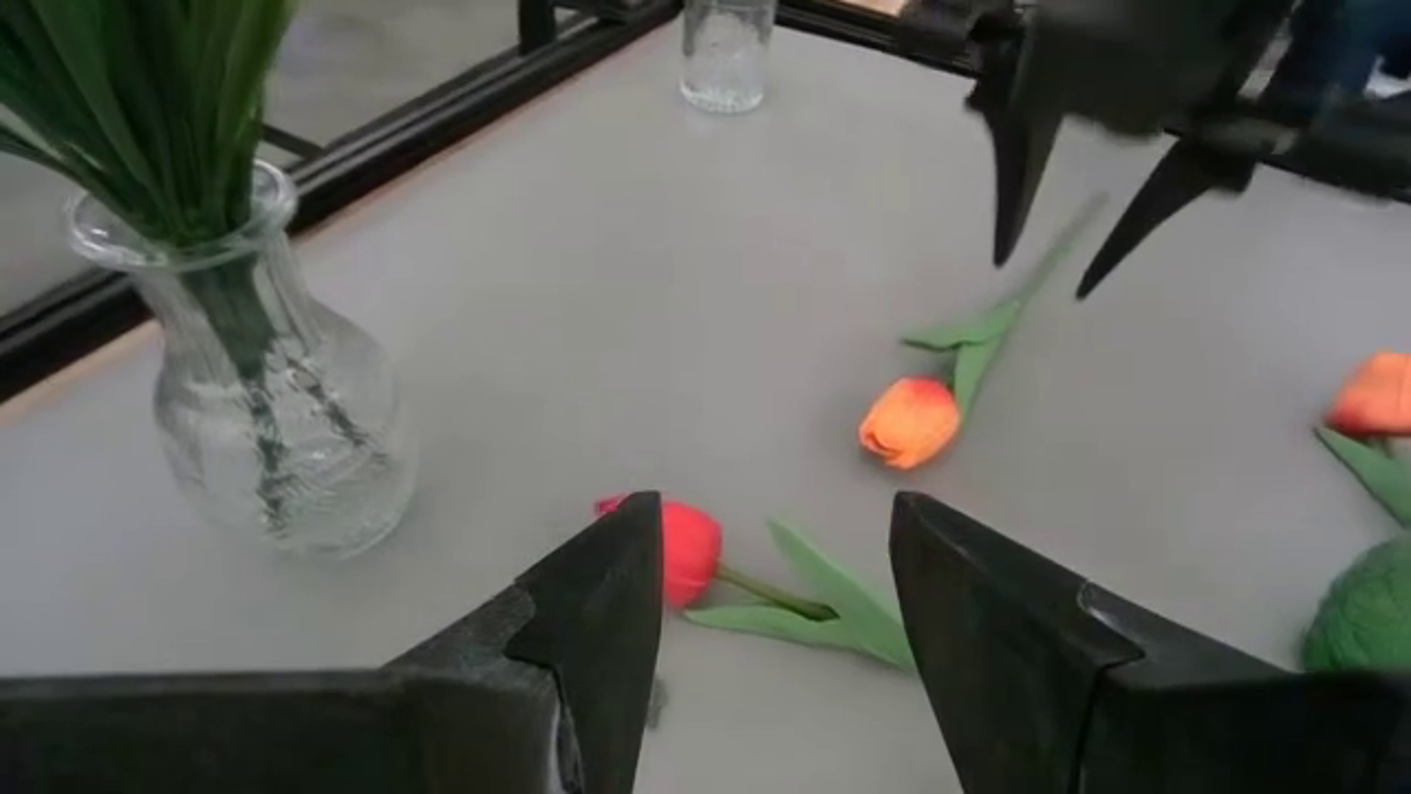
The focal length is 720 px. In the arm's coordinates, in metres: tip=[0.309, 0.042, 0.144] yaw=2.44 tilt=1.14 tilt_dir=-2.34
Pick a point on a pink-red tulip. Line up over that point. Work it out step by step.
Pink-red tulip: at (684, 550)
Spot straight below the gripper: below the image
Offset right in the image ≈ -0.005 m
Offset up in the image ≈ 0.076 m
Image right, in the arm's axes = (cos(yaw), sin(yaw)) = (cos(2.44), sin(2.44)) = (-0.764, 0.645)
Image up, in the arm's axes = (-sin(yaw), cos(yaw)) = (-0.645, -0.764)
Move = offset right · image right + offset up · image up = -0.005 · (-0.764, 0.645) + 0.076 · (-0.645, -0.764) = (-0.045, -0.061) m
Goal = tip + move = (0.309, 0.042) + (-0.045, -0.061) = (0.264, -0.019) m
Distance to move = √((-0.045)² + (-0.061)²) = 0.076 m
Lined up already (within 0.02 m)? 0.076 ≥ 0.02, so no
